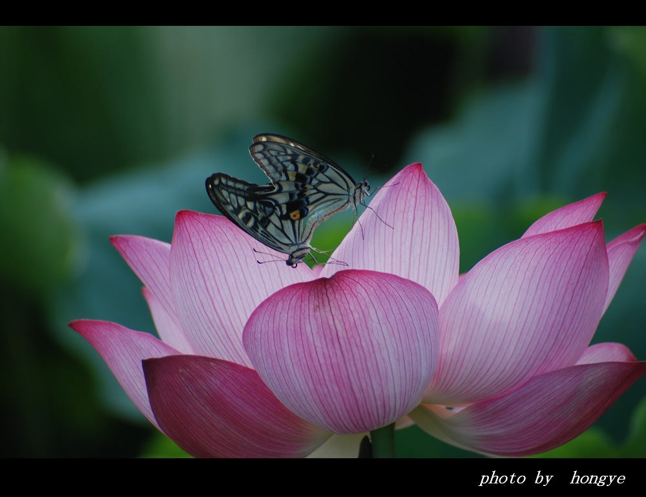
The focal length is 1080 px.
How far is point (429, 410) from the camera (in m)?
0.399
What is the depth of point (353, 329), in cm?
35.8
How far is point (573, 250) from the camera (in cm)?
36.6
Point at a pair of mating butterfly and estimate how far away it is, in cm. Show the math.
Pixel: (286, 195)
Endpoints: (211, 199), (369, 189)
Apparent size = sqrt((369 - 211)^2 + (199 - 189)^2) = 158 px
Physical size: about 6.1 cm
Distance = focal length * physical size / apparent size = 1080 * 6.1 / 158 = 41.7 cm
